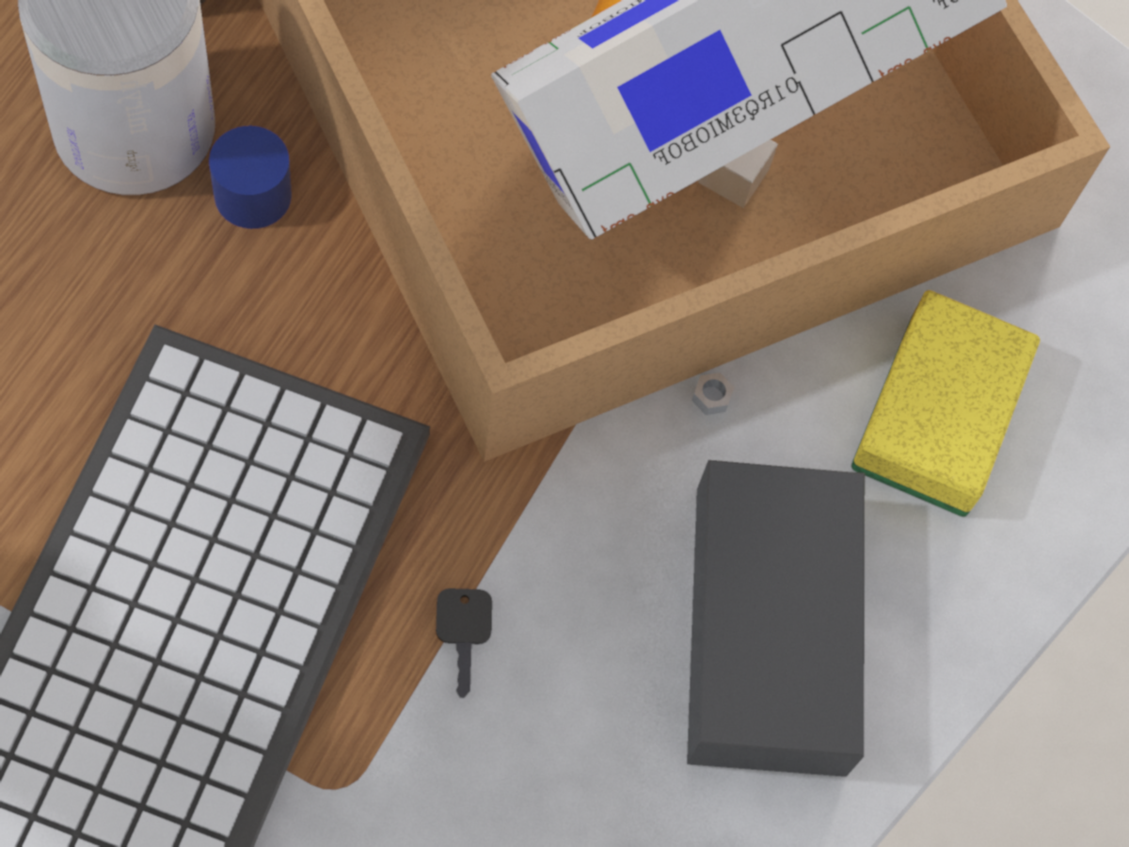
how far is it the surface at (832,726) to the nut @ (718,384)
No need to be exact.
0.17m.
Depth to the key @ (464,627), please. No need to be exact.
0.90m.
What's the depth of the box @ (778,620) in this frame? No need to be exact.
0.88m.
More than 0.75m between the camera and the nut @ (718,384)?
Yep.
